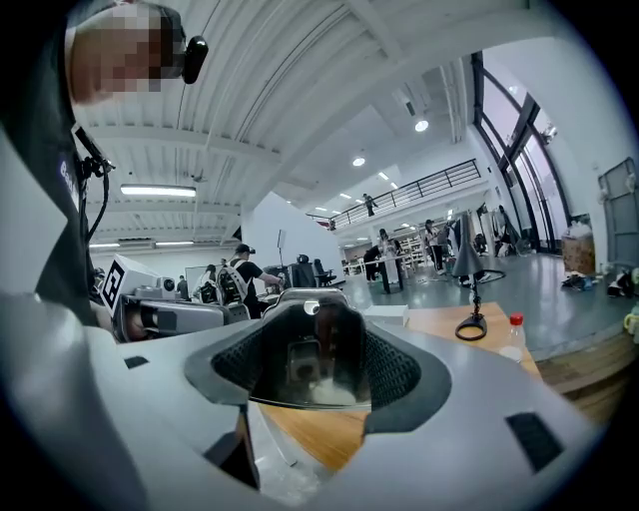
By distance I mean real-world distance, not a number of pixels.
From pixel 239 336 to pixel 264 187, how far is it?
2711mm

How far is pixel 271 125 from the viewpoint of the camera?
1431mm

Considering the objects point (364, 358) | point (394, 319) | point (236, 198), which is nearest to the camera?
point (364, 358)

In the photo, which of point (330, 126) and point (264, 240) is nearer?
point (330, 126)

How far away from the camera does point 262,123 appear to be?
1367 millimetres

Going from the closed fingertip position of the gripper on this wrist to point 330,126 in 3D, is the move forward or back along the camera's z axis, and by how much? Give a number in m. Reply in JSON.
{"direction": "forward", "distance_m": 1.237}

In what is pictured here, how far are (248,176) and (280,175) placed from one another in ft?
2.155

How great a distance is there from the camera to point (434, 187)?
413.5cm

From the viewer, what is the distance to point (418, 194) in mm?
4582

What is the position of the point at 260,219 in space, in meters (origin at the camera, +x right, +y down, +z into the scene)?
(-1.341, -0.782, 3.368)

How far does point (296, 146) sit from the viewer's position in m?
1.650

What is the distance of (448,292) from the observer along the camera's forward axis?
1.992 m

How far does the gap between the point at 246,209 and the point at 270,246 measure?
39.87 inches

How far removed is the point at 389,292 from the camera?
2.926 meters

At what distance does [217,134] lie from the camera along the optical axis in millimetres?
1313

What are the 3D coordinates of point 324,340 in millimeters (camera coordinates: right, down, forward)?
(5, 60, 93)

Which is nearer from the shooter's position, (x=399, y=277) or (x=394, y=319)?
(x=394, y=319)

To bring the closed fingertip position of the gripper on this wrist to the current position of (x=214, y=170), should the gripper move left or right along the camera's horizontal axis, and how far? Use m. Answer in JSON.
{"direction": "left", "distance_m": 1.605}

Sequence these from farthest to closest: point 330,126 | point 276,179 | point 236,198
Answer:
point 236,198, point 276,179, point 330,126

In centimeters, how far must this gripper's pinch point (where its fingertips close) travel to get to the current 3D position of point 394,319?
84.5

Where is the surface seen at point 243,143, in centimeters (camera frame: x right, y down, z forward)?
(-94.6, -139.5, 156.5)

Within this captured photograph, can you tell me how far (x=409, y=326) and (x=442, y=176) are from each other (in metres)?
5.629

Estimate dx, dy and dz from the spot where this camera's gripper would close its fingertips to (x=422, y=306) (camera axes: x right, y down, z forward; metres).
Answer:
(1.536, 0.739, 1.756)

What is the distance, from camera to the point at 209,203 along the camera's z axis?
2808 mm

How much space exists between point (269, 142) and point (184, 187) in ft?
4.597
